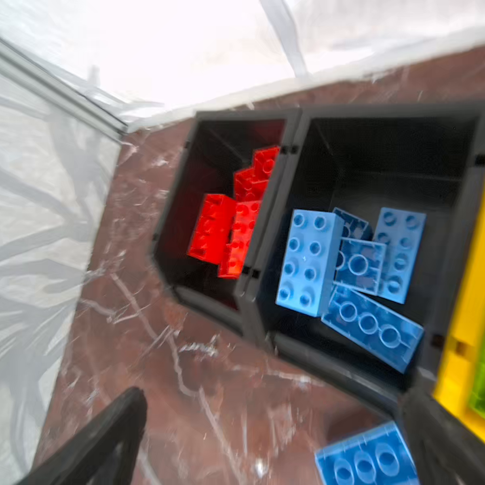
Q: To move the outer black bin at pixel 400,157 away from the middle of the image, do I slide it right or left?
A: right
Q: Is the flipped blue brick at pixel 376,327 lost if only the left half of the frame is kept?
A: yes
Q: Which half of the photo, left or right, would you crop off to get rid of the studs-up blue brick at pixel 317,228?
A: right
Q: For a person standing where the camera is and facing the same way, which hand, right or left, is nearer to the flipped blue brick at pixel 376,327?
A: right
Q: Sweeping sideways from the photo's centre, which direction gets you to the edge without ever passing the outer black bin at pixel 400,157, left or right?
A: left
